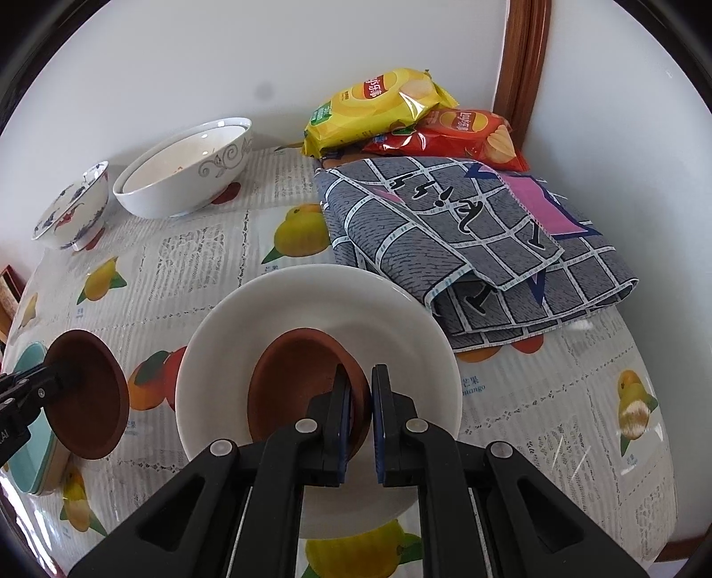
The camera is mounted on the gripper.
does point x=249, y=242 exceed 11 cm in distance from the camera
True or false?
True.
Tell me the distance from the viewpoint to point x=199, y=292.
About 20.0 cm.
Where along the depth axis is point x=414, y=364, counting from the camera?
About 12.4 cm.
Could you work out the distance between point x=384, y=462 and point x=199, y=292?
About 20.2 cm.
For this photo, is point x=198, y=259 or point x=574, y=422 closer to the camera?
Point x=574, y=422.
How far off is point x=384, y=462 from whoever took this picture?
About 6.5 cm.
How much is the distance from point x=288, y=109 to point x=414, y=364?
About 41.7 cm.
